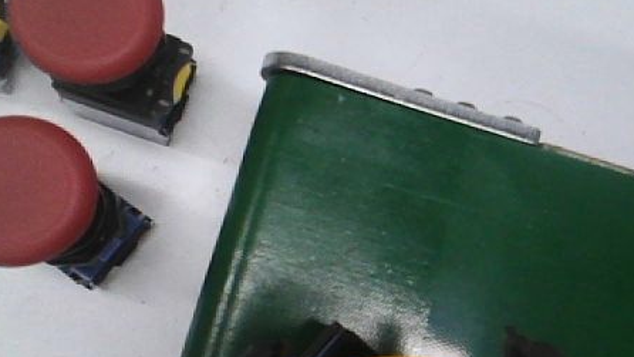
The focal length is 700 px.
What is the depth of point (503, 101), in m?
0.28
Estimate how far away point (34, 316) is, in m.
0.24
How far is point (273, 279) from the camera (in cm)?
18.5
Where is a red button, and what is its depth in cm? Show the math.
Position in the image: (16, 175)
Endpoints: (18, 117), (18, 265)
Apparent size = 265 - 117 = 148 px
Real size ≈ 3.7 cm
Depth = focal length × real size / apparent size = 700 × 3.7 / 148 = 17.5 cm
